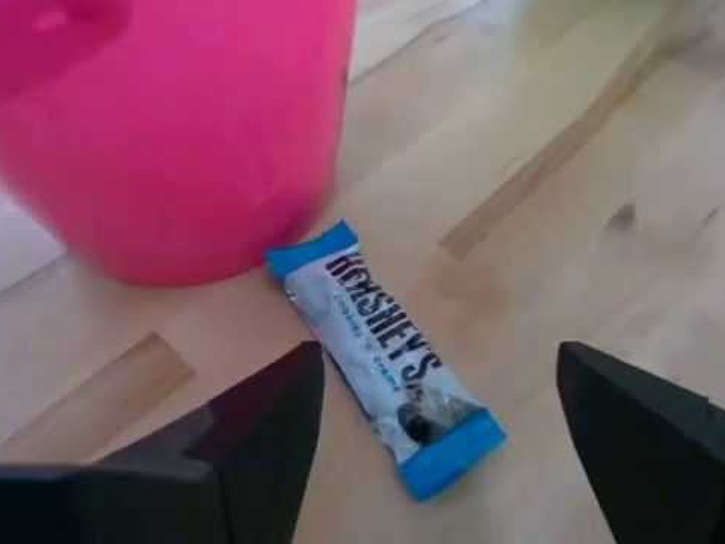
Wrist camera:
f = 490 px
Measured along the approach axis, the fingertips are short of the pink cup by 2 cm.
Horizontally, the blue-and-white wrapped candy is offset from the gripper to the left.
To aim the arm at the pink cup, jog it 7 cm left and 5 cm up.
The axial distance from the jaws to the blue-and-white wrapped candy is 4 cm.
